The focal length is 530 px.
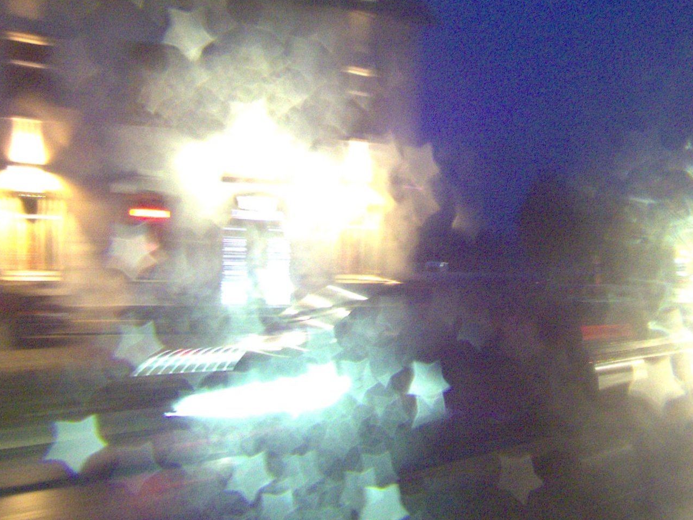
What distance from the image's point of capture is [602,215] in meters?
36.6

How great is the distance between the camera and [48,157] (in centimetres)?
1452

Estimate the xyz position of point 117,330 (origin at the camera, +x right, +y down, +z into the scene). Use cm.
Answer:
(-572, 170, 1324)

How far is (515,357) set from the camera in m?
4.08

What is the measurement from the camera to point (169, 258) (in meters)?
15.5

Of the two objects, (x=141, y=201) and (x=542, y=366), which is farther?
(x=141, y=201)

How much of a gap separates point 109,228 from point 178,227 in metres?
1.87

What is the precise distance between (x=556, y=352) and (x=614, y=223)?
3698 cm

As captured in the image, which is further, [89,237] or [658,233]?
[658,233]

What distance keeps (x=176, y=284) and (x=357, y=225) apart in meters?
5.71

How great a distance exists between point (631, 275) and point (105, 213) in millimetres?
49138

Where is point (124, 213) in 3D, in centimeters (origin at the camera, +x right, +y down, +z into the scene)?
(-628, -128, 1505)

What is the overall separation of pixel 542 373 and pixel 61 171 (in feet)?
47.1

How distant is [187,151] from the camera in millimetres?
15309

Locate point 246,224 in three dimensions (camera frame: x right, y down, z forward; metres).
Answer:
(-3.01, -1.01, 15.91)

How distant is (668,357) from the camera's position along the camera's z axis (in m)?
9.20

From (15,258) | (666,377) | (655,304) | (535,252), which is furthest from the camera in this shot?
(535,252)

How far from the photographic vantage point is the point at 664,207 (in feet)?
226

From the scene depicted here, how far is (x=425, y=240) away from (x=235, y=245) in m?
5.90

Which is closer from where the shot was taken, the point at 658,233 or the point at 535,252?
the point at 535,252

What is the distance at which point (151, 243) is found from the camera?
50.6ft

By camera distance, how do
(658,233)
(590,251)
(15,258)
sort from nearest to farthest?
(15,258) < (590,251) < (658,233)

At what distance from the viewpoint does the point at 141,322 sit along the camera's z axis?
1518 cm
